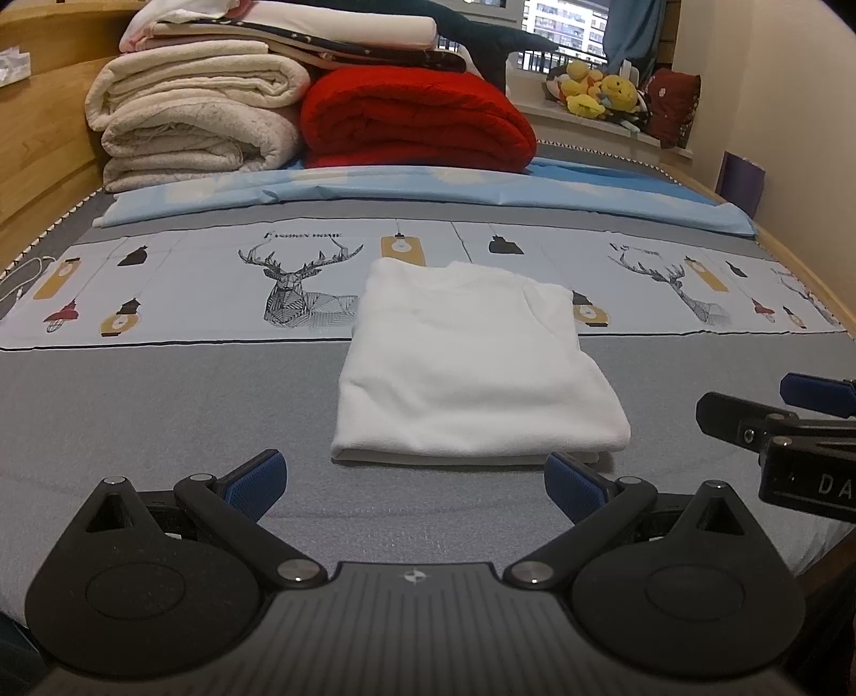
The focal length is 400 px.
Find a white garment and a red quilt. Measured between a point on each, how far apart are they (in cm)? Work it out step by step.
White garment: pixel (471, 363), depth ~ 34.3 cm
Red quilt: pixel (418, 118), depth ~ 79.1 cm
Difference in the image plane ~ 55.2 cm
Depth difference = 79.1 - 34.3 = 44.8 cm
Straight-line distance = sqrt(difference in the image plane**2 + depth difference**2) = sqrt(55.2**2 + 44.8**2) = 71.1 cm
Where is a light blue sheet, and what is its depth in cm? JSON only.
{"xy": [428, 190], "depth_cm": 75.4}
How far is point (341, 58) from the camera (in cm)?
76.2
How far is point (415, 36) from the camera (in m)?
0.731
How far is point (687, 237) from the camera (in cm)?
79.4
